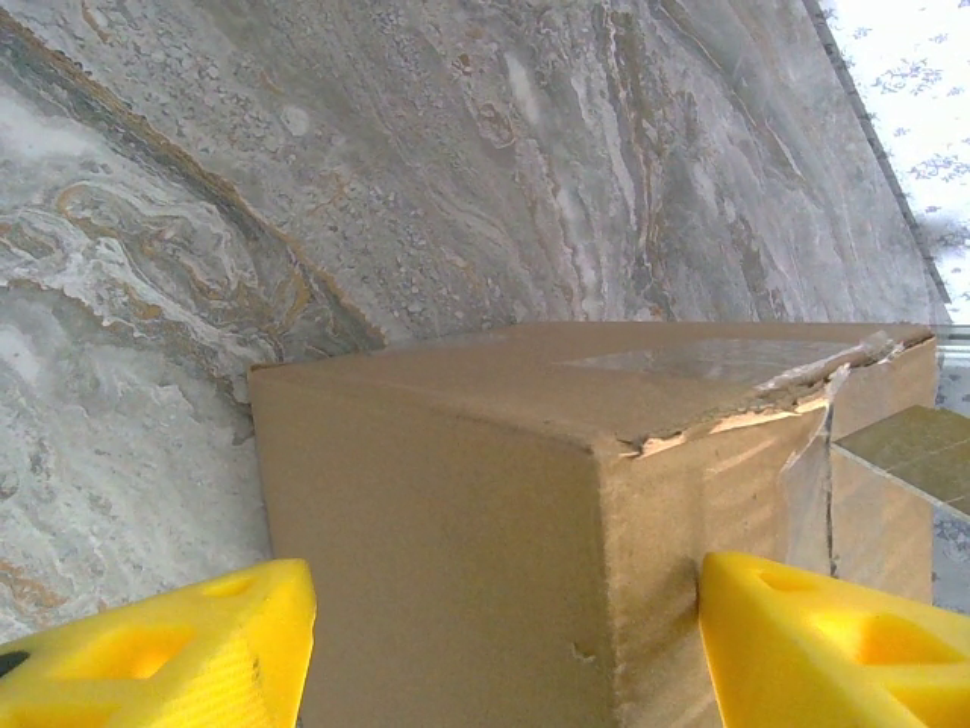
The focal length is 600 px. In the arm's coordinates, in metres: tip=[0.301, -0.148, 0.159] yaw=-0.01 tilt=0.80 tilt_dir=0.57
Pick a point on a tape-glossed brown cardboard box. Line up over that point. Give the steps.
Tape-glossed brown cardboard box: at (503, 501)
Going straight down, the gripper lands at: (226, 453)
Offset right in the picture ≈ 0.006 m
Offset up in the picture ≈ 0.012 m (measured parallel to the ground, though from here the point appears below the landing spot)
Picture right, in the arm's axes = (cos(yaw), sin(yaw)) = (cos(-0.01), sin(-0.01)) = (1.000, -0.010)
Picture up, in the arm's axes = (-sin(yaw), cos(yaw)) = (0.010, 1.000)
Move = offset right × picture right + offset up × picture up = 0.006 × (1.000, -0.010) + 0.012 × (0.010, 1.000) = (0.006, 0.012) m
New position = tip + move = (0.301, -0.148) + (0.006, 0.012) = (0.307, -0.136) m
Length of the move = √(0.006² + 0.012²) = 0.013 m
Already lined up (within 0.02 m)? 0.013 < 0.02, so yes
